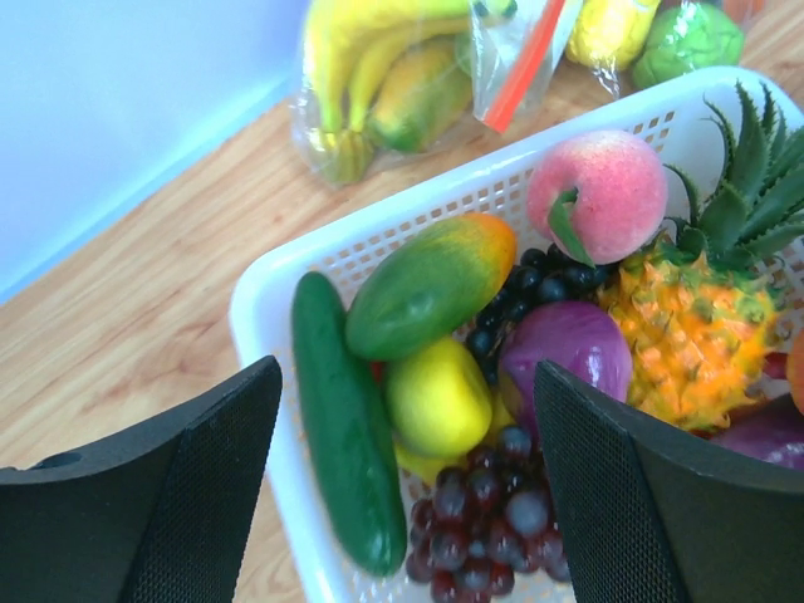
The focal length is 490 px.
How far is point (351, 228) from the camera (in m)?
0.289
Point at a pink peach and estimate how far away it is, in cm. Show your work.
Location: (597, 189)
Edge pixels: (547, 153), (654, 234)
Size in pixels = √((654 - 547)² + (234 - 153)²) = 134 px
Physical size ≈ 7.1 cm
Distance = focal length × physical size / size in pixels = 490 × 7.1 / 134 = 26.0 cm
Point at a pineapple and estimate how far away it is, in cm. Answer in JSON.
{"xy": [691, 327], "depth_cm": 25.1}
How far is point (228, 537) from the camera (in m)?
0.106
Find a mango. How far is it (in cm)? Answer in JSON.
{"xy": [427, 283], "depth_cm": 25.0}
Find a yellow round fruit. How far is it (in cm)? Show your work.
Location: (437, 396)
Edge pixels: (393, 423), (484, 381)
Size in pixels = √((484 - 393)² + (423 - 381)²) = 100 px
Physical size ≈ 6.0 cm
Distance = focal length × physical size / size in pixels = 490 × 6.0 / 100 = 29.4 cm
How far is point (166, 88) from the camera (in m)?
0.390
